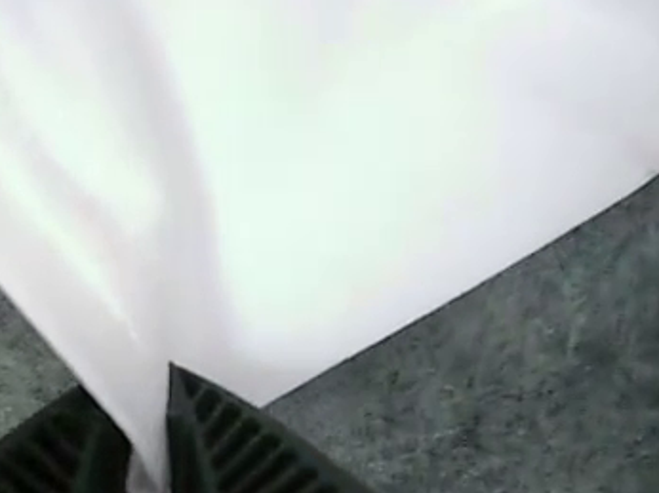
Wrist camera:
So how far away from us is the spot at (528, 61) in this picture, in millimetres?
153 millimetres.
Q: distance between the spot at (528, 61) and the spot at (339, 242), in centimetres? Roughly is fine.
4 centimetres.
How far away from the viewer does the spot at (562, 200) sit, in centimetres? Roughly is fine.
16 centimetres.
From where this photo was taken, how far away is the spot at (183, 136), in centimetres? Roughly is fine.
14 centimetres.
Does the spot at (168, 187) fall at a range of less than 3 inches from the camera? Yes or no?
No.
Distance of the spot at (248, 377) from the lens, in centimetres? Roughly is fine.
16 centimetres.
